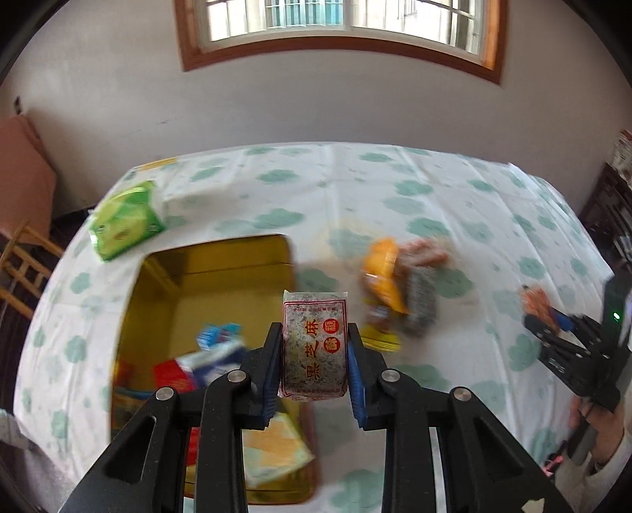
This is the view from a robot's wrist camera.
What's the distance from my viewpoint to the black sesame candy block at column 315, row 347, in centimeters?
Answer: The camera is 10.2 cm from the black sesame candy block at column 315, row 347.
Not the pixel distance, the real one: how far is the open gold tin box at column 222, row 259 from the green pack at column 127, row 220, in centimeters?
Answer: Around 19.2 cm, point to point.
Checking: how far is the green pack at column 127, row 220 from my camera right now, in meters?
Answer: 0.283 m or so.
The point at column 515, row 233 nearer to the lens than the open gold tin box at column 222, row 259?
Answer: No
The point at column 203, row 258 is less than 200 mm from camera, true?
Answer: No
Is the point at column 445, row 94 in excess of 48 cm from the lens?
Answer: Yes
